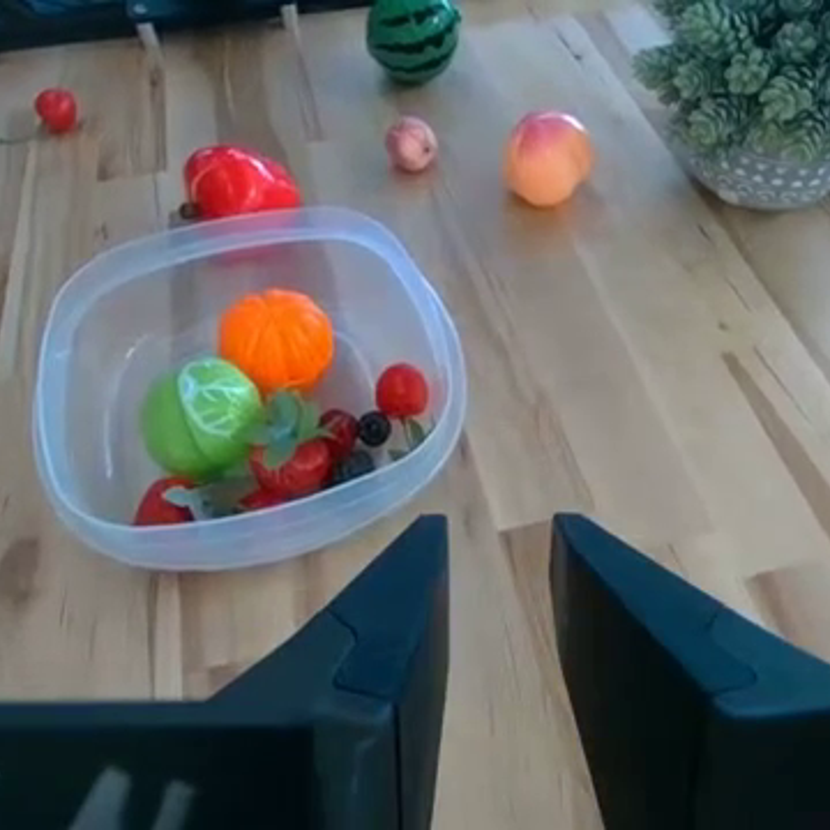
Prompt: Approaching the green fruit near <201, 404> to sweep it over to the small pink fruit near <411, 141>: come at it from the right or left, in camera terms?
Response: left

Prompt: Suppose we store range-from-camera for the green fruit near <201, 404> and the watermelon. Which gets the minimum of the two ranges, the green fruit near <201, 404> or the watermelon?
Response: the green fruit

Prompt: If air were blown at the red pepper near <236, 183> from the outside inward toward the photo's middle, which way would the red pepper near <236, 183> be pushed, left or right?
Response: right

Prompt: With the photo rotated by one half turn, is the watermelon to the left or right of the green fruit near <201, 404>?
Response: left

Prompt: Along the camera's left-right direction, which way would the red pepper near <236, 183> have to move to get farther from the watermelon: left or right?
Response: left

